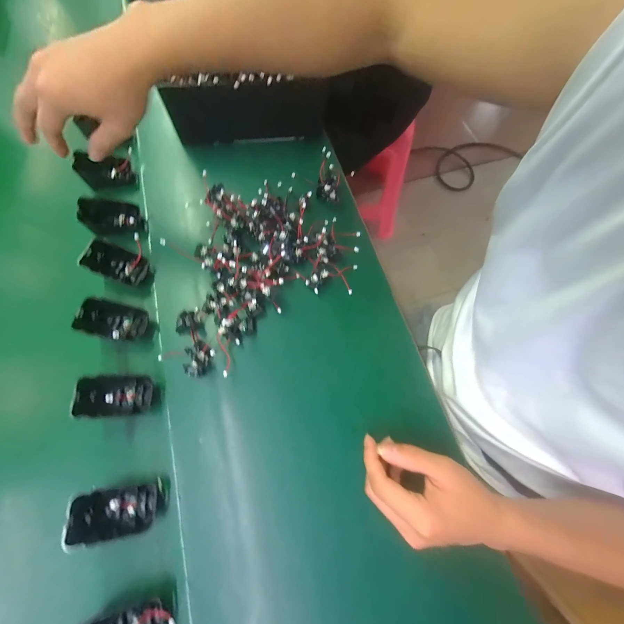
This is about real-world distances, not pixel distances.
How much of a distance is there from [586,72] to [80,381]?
18.15 inches

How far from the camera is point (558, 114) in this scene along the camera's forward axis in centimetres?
17.9

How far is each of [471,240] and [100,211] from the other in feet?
4.04

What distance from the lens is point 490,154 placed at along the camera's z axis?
144.6 centimetres

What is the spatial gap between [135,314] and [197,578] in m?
0.29

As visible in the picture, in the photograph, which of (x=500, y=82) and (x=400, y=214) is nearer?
(x=500, y=82)

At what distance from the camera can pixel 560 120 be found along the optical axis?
0.586 feet

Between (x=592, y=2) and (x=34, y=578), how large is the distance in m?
1.04

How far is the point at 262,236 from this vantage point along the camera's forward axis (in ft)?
1.23

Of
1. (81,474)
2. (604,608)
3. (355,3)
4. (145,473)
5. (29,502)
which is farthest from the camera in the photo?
(145,473)

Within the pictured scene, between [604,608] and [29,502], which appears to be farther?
[29,502]

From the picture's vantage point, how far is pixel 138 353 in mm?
333

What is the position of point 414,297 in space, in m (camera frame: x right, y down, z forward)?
(0.434, -0.060, 1.177)

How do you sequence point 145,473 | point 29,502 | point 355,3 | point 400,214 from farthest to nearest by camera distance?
point 400,214
point 145,473
point 29,502
point 355,3

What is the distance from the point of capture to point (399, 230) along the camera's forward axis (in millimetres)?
1292

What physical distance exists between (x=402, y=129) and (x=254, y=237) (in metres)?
0.71

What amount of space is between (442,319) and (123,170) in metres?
0.56

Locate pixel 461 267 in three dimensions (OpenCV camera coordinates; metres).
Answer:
(0.620, -0.184, 1.151)

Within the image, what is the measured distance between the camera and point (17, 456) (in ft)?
1.93

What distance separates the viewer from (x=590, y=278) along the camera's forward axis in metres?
0.20

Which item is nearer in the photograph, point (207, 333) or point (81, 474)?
point (207, 333)

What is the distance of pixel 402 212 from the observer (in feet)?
4.24

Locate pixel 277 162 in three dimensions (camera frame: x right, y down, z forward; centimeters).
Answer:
(-5.8, -25.3, 47.1)
